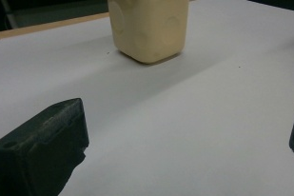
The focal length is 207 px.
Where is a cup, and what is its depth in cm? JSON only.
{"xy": [148, 29], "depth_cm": 23.6}
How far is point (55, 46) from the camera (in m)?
0.306
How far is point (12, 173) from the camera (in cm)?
5.6
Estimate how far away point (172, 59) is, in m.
0.291
